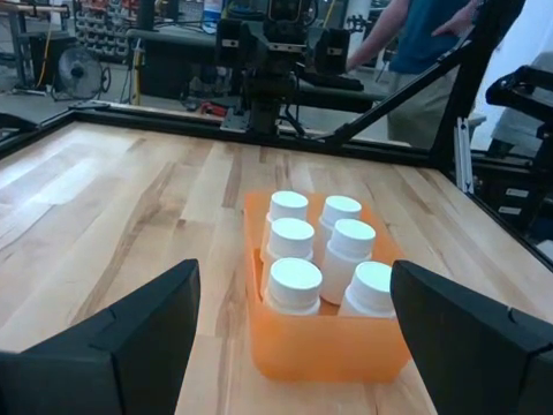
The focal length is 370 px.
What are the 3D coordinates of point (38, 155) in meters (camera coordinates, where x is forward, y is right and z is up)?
(0.529, -0.348, 0.077)

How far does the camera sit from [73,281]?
317mm

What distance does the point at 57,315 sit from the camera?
282 mm

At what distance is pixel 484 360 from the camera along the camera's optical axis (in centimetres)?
6.9

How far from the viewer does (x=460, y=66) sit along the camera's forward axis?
706 mm

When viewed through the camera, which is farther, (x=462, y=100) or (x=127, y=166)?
(x=462, y=100)

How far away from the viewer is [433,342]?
8.5 centimetres

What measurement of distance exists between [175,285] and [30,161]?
0.532 meters

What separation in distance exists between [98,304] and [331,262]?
0.650 feet

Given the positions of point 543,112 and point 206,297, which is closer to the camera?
point 206,297

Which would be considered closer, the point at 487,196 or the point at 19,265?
the point at 19,265

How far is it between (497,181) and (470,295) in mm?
783

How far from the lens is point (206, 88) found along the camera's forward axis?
10.981 feet

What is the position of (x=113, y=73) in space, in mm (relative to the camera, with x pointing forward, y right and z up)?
(3699, -1647, 1353)

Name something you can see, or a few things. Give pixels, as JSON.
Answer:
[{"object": "person", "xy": [433, 34]}]

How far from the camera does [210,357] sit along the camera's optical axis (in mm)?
275

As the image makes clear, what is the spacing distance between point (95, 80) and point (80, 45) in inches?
12.67

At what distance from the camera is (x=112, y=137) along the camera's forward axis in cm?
63.0
